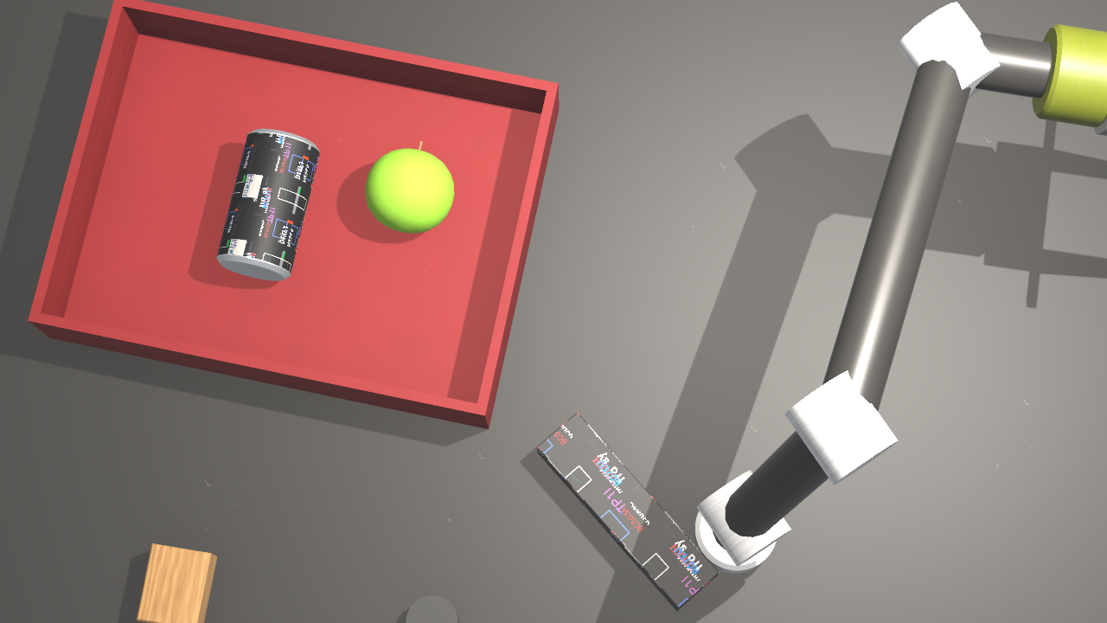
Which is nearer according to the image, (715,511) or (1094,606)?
(715,511)

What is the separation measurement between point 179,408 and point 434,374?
0.227 m

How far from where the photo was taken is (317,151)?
6.108 feet

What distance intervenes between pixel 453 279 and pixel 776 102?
13.16 inches

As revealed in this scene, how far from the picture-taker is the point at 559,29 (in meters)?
1.928

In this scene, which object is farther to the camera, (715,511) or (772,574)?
(772,574)

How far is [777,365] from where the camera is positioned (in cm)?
186.1

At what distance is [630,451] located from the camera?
184.6 centimetres

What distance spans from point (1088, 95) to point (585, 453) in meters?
0.537

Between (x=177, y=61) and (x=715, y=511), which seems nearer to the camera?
(x=715, y=511)

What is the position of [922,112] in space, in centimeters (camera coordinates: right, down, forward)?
(26.5, -14.3, 151.4)

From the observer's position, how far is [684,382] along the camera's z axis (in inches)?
73.16

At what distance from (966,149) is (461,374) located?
1.636ft

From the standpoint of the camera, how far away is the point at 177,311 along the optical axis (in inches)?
73.75

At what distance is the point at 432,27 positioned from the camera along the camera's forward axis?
75.96 inches

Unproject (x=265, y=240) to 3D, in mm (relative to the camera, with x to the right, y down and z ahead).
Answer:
(-249, -62, 1820)

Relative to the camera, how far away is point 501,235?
1885mm
